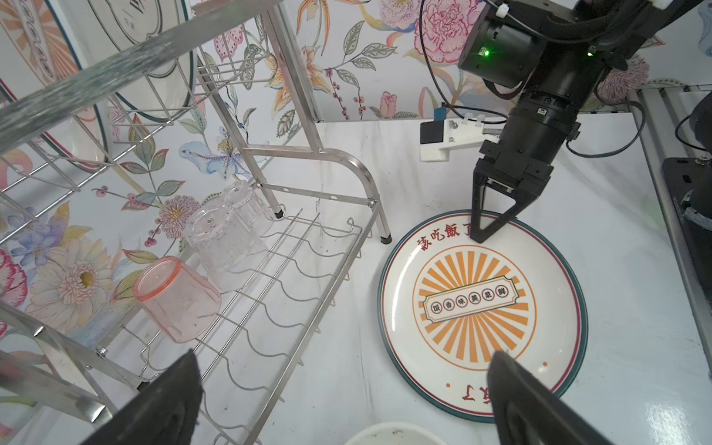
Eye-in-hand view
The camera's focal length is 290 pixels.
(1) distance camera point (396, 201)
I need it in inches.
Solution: 20.1 in.
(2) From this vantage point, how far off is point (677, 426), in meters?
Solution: 0.254 m.
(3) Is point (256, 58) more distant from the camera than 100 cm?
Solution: No.
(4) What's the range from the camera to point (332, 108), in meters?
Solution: 0.863 m.
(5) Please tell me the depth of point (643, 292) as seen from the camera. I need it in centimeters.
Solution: 32.3 cm.
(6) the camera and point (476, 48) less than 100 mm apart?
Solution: No.
